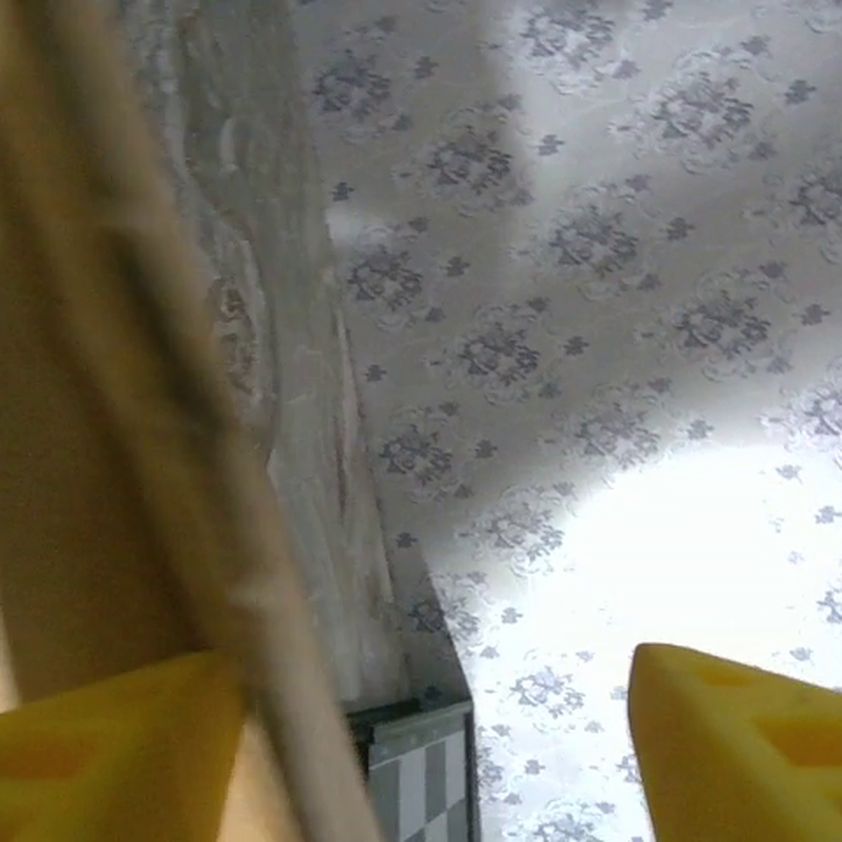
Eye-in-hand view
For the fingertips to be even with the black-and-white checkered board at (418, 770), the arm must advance 188 mm.
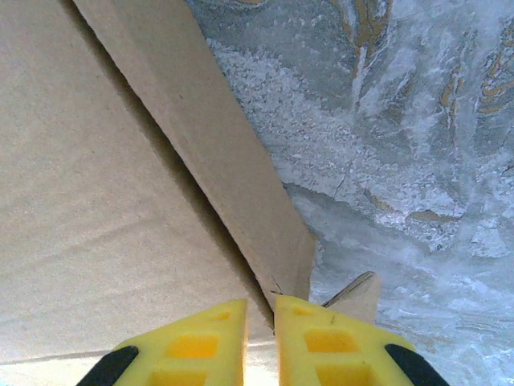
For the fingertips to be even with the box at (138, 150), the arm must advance 18 mm.
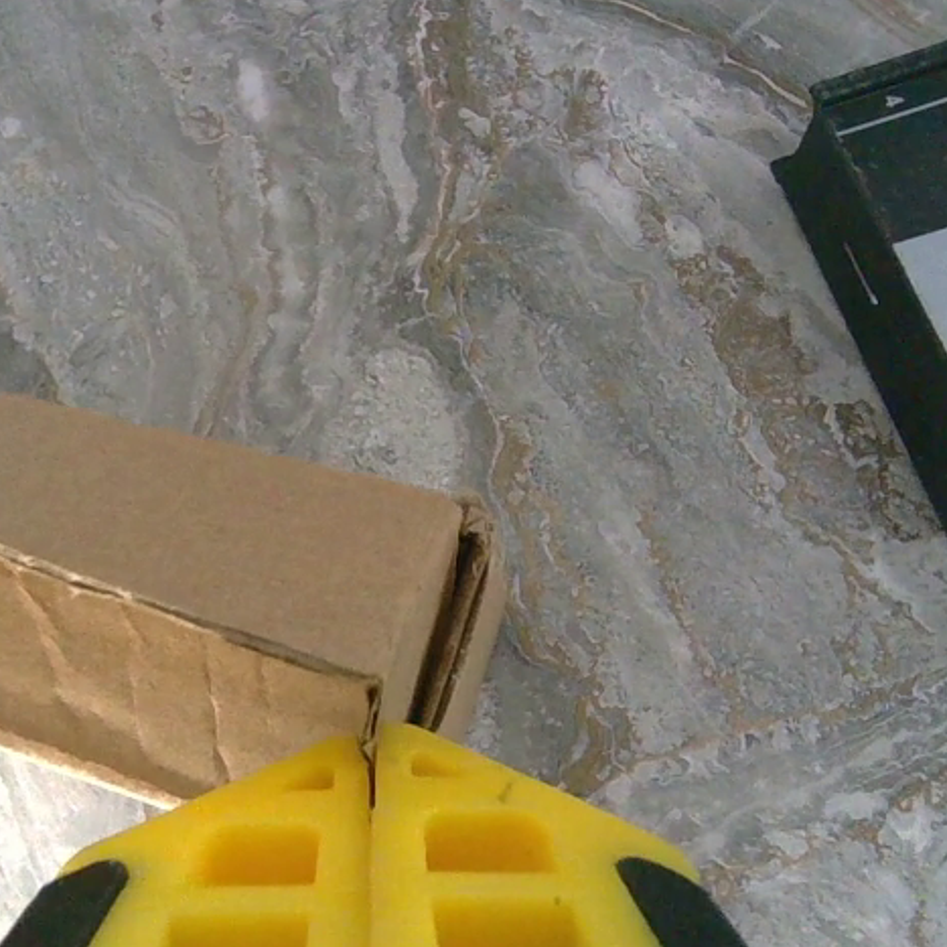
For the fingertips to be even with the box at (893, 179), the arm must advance 183 mm.
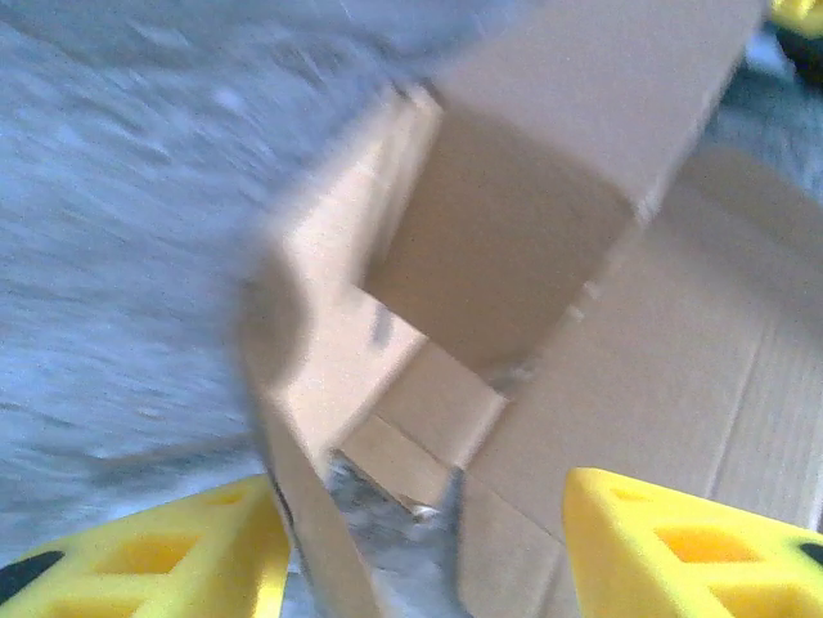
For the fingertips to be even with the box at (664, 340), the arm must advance 179 mm.
